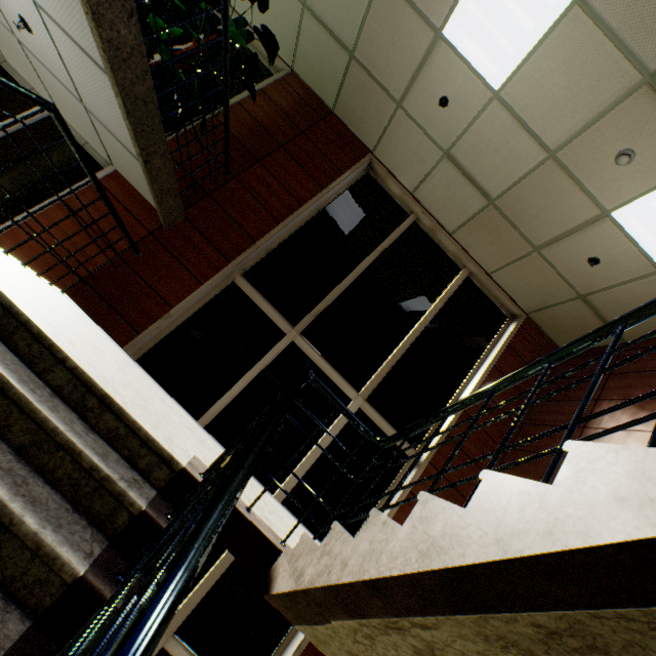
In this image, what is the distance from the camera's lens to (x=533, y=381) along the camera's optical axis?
566cm

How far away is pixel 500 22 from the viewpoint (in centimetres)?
352

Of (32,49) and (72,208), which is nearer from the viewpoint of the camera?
(32,49)

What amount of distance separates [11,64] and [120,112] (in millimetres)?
3073

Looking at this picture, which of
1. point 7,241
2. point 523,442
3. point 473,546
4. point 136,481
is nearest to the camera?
point 473,546

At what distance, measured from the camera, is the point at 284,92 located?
5.59 meters

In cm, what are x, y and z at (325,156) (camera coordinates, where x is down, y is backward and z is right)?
(-289, -553, -4)

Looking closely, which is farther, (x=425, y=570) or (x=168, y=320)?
(x=168, y=320)

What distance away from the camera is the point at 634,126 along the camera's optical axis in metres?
3.38

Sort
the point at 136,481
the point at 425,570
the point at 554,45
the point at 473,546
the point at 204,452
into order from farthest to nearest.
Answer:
the point at 554,45 → the point at 204,452 → the point at 136,481 → the point at 425,570 → the point at 473,546

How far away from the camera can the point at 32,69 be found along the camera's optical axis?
12.8 ft

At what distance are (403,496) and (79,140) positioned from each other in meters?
6.58

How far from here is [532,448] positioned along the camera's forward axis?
4.86 metres

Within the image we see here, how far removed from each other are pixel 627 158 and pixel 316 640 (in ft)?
16.8

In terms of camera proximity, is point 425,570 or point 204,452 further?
point 204,452

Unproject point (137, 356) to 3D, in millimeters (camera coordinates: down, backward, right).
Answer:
(361, -4195, -2432)

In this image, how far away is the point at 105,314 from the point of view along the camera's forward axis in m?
4.05

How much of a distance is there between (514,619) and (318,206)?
17.5 ft

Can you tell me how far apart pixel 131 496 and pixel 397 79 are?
5.65 metres

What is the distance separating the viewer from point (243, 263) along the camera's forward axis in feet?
15.7

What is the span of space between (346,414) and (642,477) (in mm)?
1831

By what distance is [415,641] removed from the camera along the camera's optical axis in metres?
1.38

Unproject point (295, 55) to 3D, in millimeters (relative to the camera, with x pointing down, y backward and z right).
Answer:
(-4576, -5516, -543)
